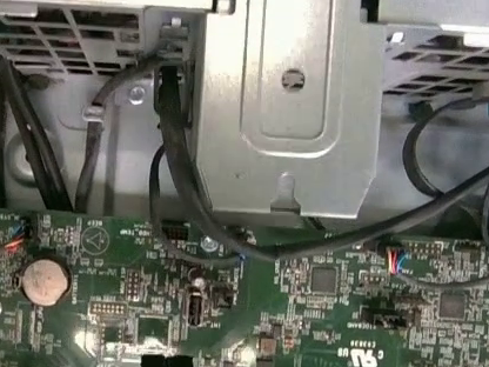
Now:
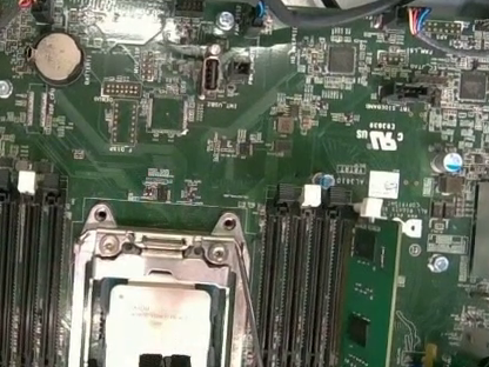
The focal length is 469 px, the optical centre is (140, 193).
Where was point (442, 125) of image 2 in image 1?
[422, 343]
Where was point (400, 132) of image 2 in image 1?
[380, 350]
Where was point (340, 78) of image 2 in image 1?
[322, 297]
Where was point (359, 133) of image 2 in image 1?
[340, 351]
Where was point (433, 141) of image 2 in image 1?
[413, 359]
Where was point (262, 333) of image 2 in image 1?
out of view
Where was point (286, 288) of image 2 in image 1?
out of view
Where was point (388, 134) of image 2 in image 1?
[369, 352]
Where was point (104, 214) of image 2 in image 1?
out of view
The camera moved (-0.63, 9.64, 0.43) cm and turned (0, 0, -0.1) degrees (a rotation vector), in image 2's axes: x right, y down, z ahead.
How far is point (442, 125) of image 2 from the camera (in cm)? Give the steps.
Same point in image 1: (422, 343)
Lens distortion: small
Without the rotation = (422, 343) rotated by (0, 0, 0.1) degrees = (422, 343)
Shift in y = 343 - 125 = 218 px
Pixels from centre = 343 - 193 = 150 px
Depth = (focal length × move down - pixels from centre × move ahead) / shift = (469 × 9.64 - 150 × 0.43) / 218 = (4521.16 - 64.5) / 218 = 4456.66 / 218 = 20.4 cm
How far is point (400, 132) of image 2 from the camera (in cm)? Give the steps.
Same point in image 1: (380, 350)
Lens distortion: small
Without the rotation = (380, 350) rotated by (0, 0, 0.1) degrees = (380, 350)
Shift in y = 350 - 132 = 218 px
Pixels from centre = 350 - 193 = 157 px
Depth = (focal length × move down - pixels from centre × move ahead) / shift = (469 × 9.64 - 157 × 0.43) / 218 = (4521.16 - 67.51) / 218 = 4453.65 / 218 = 20.4 cm
